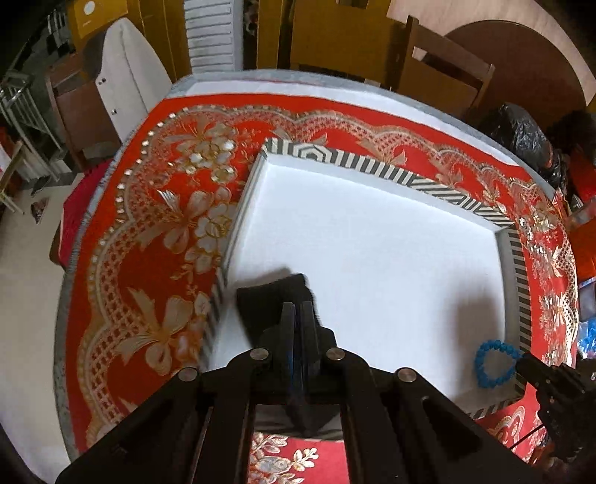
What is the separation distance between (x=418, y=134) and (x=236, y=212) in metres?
0.305

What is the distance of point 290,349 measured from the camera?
0.084 m

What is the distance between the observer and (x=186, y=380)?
62 millimetres

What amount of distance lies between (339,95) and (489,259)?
0.324 m

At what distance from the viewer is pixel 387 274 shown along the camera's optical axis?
19.1 centimetres

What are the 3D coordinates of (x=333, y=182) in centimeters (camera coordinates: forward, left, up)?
(22.1, -3.6, 6.7)

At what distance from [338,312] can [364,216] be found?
93 mm

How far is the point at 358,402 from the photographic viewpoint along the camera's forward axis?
2.16 inches

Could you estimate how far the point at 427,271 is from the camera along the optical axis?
0.197m

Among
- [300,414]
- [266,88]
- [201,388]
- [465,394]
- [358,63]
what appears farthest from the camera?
[358,63]

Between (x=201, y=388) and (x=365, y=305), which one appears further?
(x=365, y=305)

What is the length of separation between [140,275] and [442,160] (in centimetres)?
40.1

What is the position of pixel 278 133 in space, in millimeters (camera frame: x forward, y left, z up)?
(247, 24, 139)

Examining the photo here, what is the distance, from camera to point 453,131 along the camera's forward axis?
1.053 feet

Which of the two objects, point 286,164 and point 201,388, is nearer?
point 201,388

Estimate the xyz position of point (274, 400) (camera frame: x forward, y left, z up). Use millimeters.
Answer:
(65, 8, -51)

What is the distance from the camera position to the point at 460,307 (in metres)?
0.187

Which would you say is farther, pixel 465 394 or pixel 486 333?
pixel 486 333

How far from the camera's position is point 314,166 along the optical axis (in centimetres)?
21.5

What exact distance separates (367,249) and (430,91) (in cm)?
75.6

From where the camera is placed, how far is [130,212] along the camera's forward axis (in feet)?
0.614

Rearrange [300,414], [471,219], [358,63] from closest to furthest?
[300,414]
[471,219]
[358,63]

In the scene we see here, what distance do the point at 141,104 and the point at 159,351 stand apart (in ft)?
2.262
